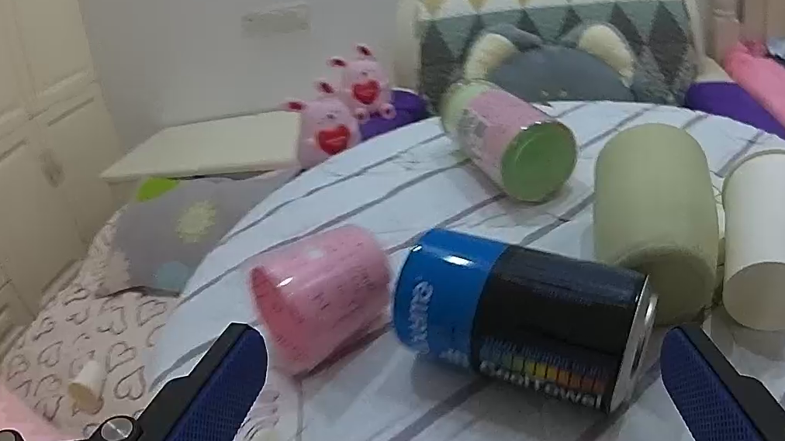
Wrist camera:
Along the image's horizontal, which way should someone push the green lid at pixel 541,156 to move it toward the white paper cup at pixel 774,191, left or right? right
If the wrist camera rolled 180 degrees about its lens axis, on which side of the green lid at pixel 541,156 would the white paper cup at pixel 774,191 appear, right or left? left
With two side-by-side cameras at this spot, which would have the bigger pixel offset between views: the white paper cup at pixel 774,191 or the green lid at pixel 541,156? the white paper cup
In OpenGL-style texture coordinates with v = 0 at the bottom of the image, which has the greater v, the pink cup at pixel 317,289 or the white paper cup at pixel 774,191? the white paper cup
